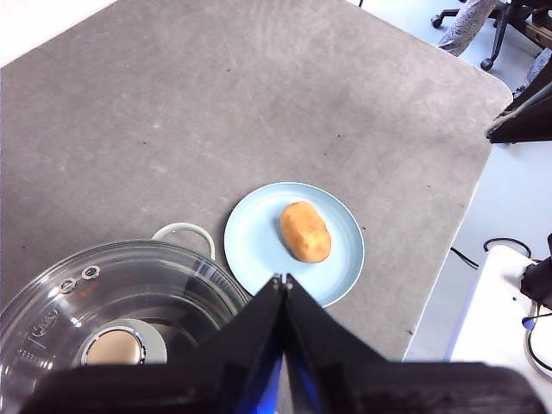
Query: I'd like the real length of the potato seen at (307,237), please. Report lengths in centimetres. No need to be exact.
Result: 9 cm
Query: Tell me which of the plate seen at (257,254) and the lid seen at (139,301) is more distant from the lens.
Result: the plate
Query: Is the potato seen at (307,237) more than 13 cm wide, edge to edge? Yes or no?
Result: no
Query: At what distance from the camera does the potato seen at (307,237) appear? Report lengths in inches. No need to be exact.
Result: 20 in
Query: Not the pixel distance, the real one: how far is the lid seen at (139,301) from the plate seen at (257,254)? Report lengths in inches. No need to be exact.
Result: 7 in
